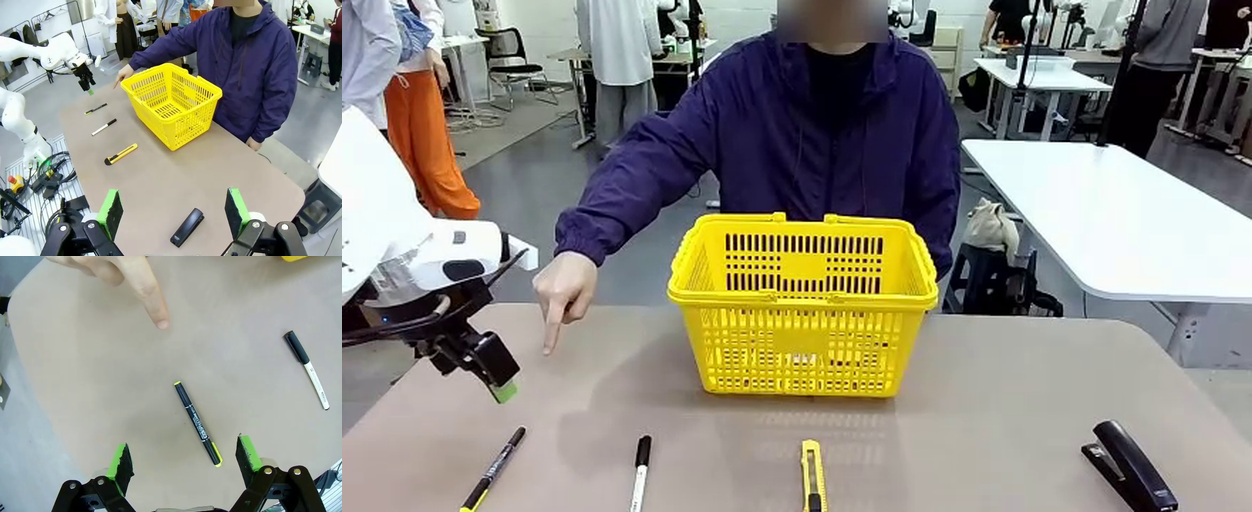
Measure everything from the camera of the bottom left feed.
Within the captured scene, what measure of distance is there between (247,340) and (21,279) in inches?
16.58

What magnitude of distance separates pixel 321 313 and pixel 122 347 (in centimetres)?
30.5

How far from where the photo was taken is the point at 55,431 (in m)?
0.286

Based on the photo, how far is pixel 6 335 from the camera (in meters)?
1.209

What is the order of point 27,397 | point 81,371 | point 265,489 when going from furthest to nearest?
point 27,397 → point 81,371 → point 265,489

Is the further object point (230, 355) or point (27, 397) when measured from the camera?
point (27, 397)

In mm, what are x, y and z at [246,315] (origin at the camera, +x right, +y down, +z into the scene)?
(101, -94, 231)

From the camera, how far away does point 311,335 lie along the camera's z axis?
0.223 metres

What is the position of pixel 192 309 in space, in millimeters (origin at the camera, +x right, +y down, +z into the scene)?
(29, -100, 238)

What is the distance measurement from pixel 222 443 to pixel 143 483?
139mm

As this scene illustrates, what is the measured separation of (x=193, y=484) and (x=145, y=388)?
165mm

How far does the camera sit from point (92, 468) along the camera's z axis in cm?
28.7

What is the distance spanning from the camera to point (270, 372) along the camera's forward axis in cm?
23.8

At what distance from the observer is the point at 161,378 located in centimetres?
25.4

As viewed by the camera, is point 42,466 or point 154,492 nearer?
point 154,492

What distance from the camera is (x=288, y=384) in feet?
0.778

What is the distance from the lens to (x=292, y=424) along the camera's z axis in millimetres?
244

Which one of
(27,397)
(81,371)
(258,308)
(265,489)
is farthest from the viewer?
(27,397)

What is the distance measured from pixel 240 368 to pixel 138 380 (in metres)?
0.137

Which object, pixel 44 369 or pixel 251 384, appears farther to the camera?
pixel 44 369

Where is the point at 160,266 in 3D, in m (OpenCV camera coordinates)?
(-0.013, -0.166, 0.233)

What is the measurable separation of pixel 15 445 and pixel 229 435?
197.0cm

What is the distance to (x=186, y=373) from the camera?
0.250m
